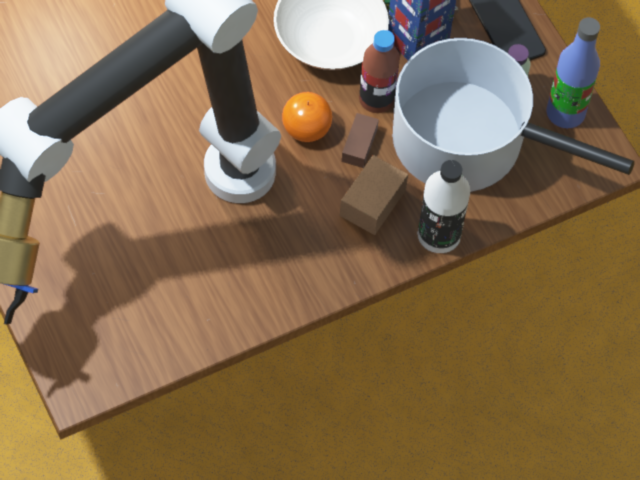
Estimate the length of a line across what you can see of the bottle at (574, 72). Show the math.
Real span ≈ 5.8 cm
Edges: (557, 67), (595, 78)
Span in pixels = √((595 − 557)² + (78 − 67)²) = 40 px
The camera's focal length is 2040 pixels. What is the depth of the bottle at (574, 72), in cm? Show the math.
Depth = focal length × real span / span in pixels = 2040 × 5.8 / 40 = 295.8 cm
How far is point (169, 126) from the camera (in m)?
3.065
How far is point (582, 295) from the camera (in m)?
3.770
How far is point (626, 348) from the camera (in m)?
3.722
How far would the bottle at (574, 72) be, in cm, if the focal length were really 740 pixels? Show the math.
Depth = focal length × real span / span in pixels = 740 × 5.8 / 40 = 107.3 cm
